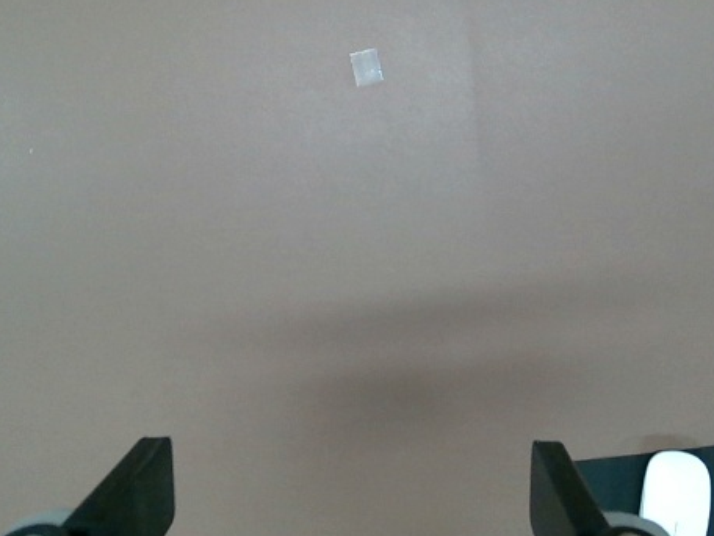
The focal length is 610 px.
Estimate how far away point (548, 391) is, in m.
0.549
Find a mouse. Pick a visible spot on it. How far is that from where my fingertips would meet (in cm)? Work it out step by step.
Where the fingertips would meet: pixel (353, 454), depth ≈ 16.4 cm
Mouse: pixel (677, 477), depth ≈ 52.9 cm
Forward = object depth − fingertip depth = 52.9 − 16.4 = 36.5 cm
Right of the fingertips ≈ 26.1 cm
Down from the fingertips ≈ 15.9 cm
Distance = √(forward² + right² + down²) = √(36.5² + 26.1² + 15.9²) = 47.6 cm
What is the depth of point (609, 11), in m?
0.514
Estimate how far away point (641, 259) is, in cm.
53.3
